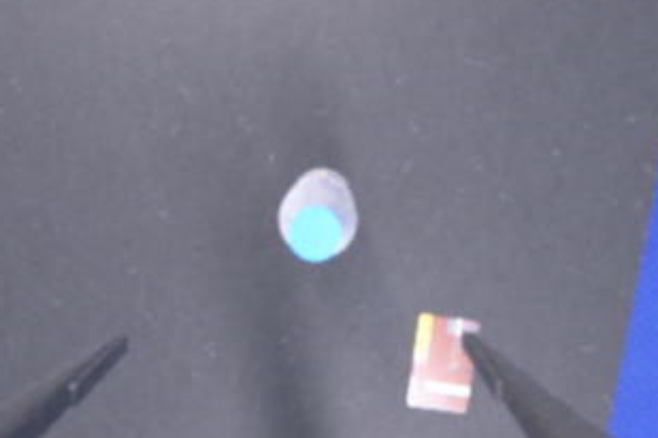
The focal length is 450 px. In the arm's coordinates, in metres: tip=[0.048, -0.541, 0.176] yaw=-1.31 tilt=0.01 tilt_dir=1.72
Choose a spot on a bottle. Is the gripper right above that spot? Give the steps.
Bottle: pixel (318, 222)
Going straight down, the gripper lands at: (314, 237)
Offset right in the image: about 0.002 m
Offset up in the image: about 0.009 m
Image right, in the arm's axes = (cos(yaw), sin(yaw)) = (cos(-1.31), sin(-1.31)) = (0.258, -0.966)
Image up, in the arm's axes = (-sin(yaw), cos(yaw)) = (0.966, 0.258)
Move = offset right * image right + offset up * image up = 0.002 * (0.258, -0.966) + 0.009 * (0.966, 0.258) = (0.009, 0.000) m
Goal = tip + move = (0.048, -0.541) + (0.009, 0.000) = (0.057, -0.541) m
Length of the move = sqrt(0.009^2 + 0.000^2) = 0.009 m
Lined up (within 0.02 m)? 0.009 < 0.02, so yes
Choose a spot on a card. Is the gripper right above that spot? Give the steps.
Card: pixel (441, 364)
Going straight down, the gripper lands at: (314, 237)
Offset right in the image: about 0.110 m
Offset up in the image: about -0.155 m
Image right, in the arm's axes = (cos(yaw), sin(yaw)) = (cos(-1.31), sin(-1.31)) = (0.258, -0.966)
Image up, in the arm's axes = (-sin(yaw), cos(yaw)) = (0.966, 0.258)
Move = offset right * image right + offset up * image up = 0.110 * (0.258, -0.966) + (-0.155) * (0.966, 0.258) = (-0.121, -0.146) m
Goal = tip + move = (0.048, -0.541) + (-0.121, -0.146) = (-0.073, -0.687) m
Length of the move = sqrt((-0.121)^2 + (-0.146)^2) = 0.190 m
Lined up (within 0.02 m)? 0.190 >= 0.02, so no
